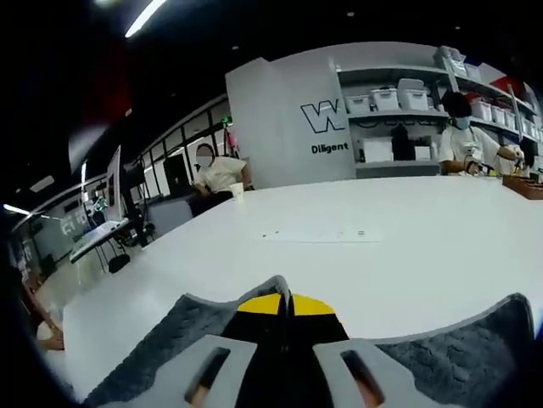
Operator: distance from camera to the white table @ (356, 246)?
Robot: 30.8 cm
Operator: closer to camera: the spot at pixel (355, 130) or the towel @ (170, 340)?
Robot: The towel @ (170, 340)
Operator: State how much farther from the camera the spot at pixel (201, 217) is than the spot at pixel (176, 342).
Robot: 59.3 cm
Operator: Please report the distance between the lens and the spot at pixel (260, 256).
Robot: 35.0 cm
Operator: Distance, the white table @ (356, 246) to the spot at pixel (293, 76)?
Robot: 270.0 cm
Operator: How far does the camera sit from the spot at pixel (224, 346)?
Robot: 5.3 cm
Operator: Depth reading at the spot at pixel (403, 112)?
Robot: 133.3 cm
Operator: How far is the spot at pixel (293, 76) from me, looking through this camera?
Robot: 207.6 cm
